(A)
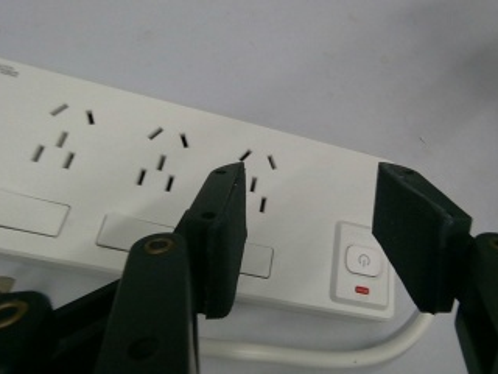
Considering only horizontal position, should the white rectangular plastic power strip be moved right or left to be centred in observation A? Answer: Right
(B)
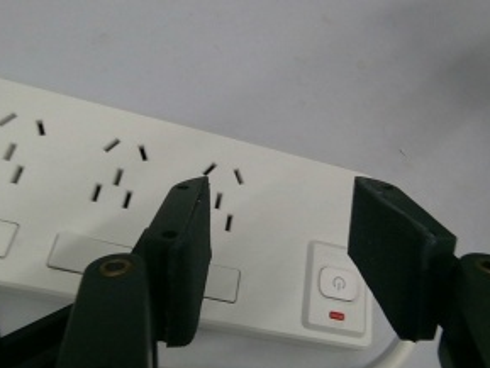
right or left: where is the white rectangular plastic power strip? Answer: Left
